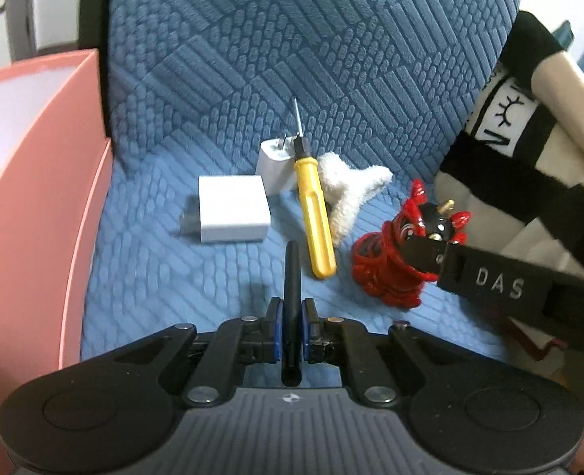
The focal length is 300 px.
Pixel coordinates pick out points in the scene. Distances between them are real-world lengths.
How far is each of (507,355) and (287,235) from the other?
25.7cm

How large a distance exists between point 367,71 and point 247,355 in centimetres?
25.3

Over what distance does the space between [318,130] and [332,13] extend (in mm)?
117

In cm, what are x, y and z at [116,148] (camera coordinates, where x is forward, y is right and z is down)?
(23.3, -15.8, -8.0)

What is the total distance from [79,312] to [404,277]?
0.227 meters

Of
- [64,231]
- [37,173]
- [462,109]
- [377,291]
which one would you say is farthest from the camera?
[462,109]

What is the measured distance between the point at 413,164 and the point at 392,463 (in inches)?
13.46

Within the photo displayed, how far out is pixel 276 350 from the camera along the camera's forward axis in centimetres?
9.9

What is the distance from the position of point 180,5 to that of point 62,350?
242mm

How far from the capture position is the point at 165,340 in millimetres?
84

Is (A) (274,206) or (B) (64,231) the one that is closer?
(B) (64,231)

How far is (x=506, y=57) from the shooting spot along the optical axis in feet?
0.848

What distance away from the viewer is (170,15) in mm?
167

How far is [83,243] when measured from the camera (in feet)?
0.580

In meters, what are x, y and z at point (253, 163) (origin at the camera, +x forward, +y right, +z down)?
(0.292, -0.038, -0.073)

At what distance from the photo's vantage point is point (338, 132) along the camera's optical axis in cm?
28.8

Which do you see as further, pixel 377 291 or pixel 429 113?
pixel 429 113

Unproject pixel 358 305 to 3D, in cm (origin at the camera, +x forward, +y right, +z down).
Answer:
(23.4, 5.3, 5.4)

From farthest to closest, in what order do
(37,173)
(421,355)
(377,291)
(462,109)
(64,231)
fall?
(462,109), (377,291), (64,231), (37,173), (421,355)

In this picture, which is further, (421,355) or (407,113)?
(407,113)

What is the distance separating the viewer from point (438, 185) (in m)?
0.352

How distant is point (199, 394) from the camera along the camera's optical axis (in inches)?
2.34

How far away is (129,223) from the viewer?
22.2 centimetres
